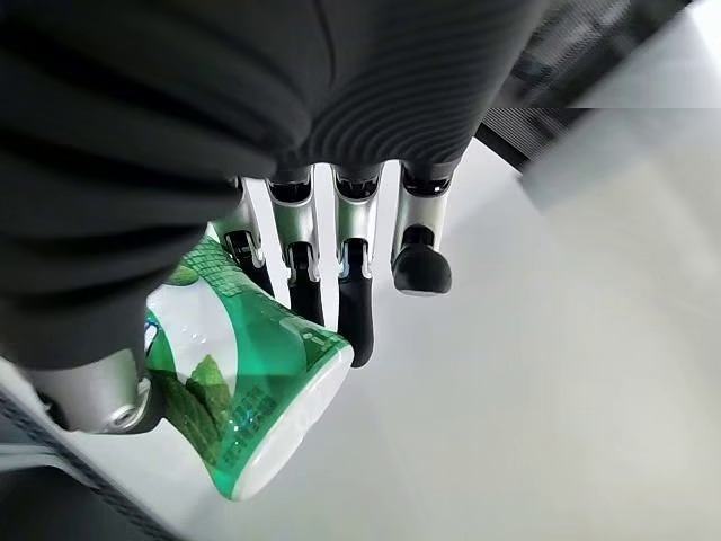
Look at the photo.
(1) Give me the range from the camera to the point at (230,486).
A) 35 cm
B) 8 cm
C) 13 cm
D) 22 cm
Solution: B)
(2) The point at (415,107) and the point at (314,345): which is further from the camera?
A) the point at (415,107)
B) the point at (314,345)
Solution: B)
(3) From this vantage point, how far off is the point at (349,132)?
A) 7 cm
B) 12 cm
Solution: A)
